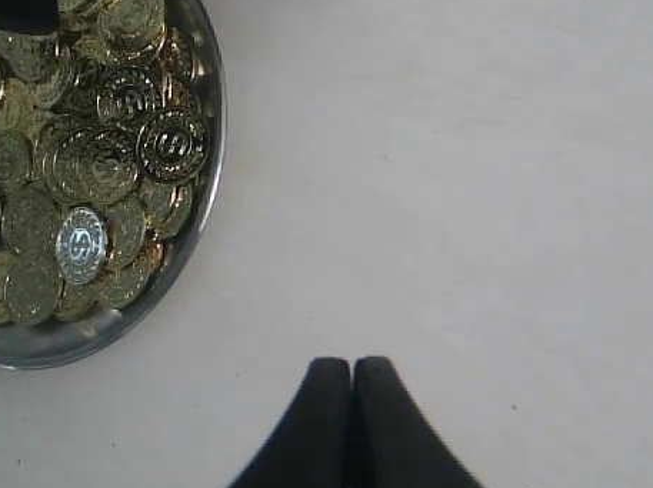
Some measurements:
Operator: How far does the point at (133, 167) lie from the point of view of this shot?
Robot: It's about 298 mm away.
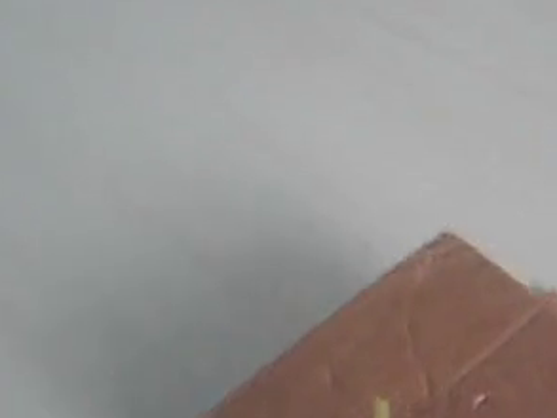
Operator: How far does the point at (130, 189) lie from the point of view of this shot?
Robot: It's about 533 mm away.
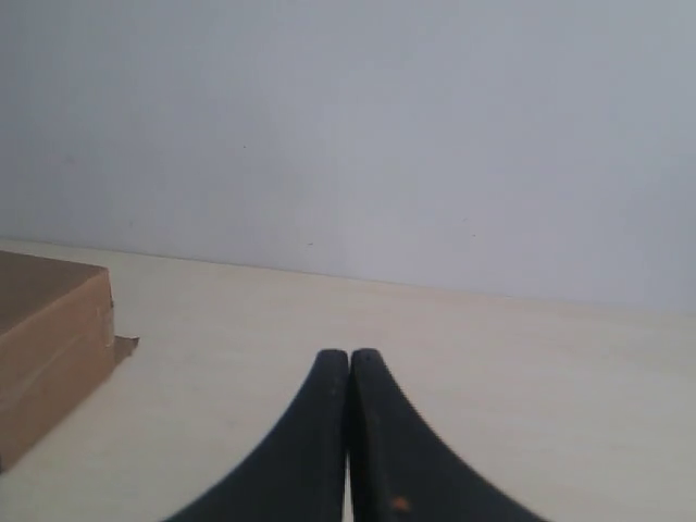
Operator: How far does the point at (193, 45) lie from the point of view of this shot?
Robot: It's about 620 mm away.
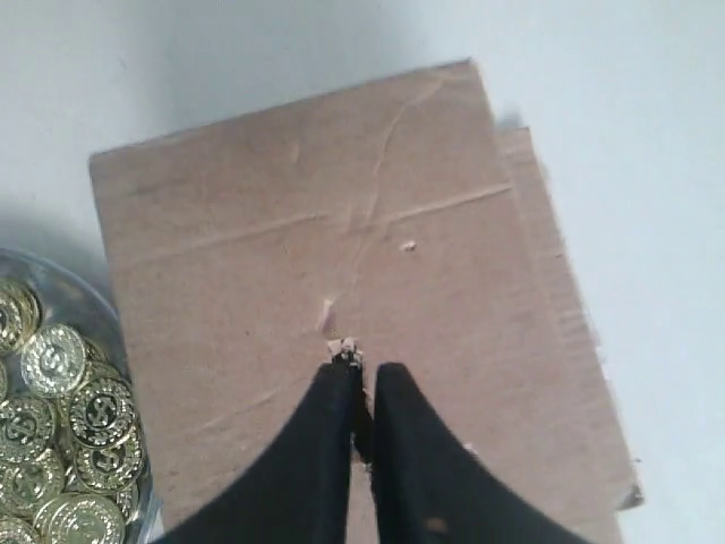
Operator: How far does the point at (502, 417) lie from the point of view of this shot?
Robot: It's about 177 mm away.
